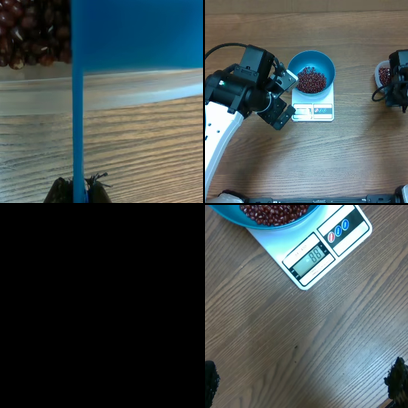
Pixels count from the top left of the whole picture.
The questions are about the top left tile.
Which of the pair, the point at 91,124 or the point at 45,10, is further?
the point at 91,124

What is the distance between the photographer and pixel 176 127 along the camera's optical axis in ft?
0.623

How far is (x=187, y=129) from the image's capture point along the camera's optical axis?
19.4 centimetres

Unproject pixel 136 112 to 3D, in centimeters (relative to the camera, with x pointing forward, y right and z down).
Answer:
(17.5, 2.5, 0.8)

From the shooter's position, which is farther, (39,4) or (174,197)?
(174,197)

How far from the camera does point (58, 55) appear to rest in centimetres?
11.2

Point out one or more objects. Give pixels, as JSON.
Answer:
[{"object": "blue scoop", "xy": [175, 18]}]

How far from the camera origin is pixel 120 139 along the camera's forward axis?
17.6 centimetres

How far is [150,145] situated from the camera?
186 mm

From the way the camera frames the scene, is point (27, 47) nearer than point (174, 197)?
Yes

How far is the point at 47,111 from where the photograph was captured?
0.148 m

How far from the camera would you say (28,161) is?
0.157 metres

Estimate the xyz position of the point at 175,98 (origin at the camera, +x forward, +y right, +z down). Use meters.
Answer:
(0.183, 0.055, -0.002)

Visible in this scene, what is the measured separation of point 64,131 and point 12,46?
75 mm

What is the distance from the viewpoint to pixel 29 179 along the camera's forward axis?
0.526ft

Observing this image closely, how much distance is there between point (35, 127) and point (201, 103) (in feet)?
0.421

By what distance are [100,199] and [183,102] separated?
0.131 metres
